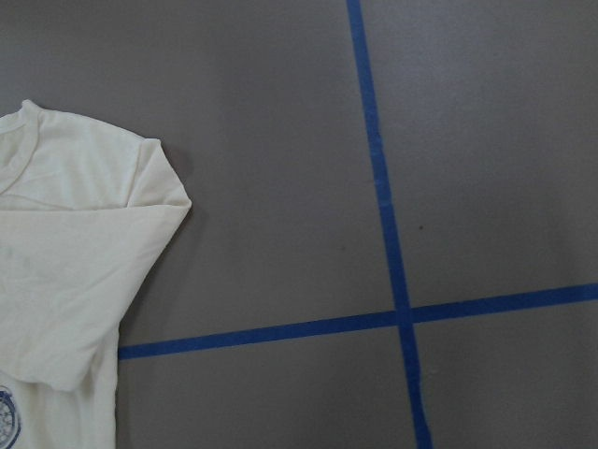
the surface at [241, 23] observed depth (cm) ... 35
nearest to cam (the surface at [480, 204]|the surface at [22, 309]) ... surface at [480, 204]
the surface at [488, 396] depth from viewpoint (cm) ... 27
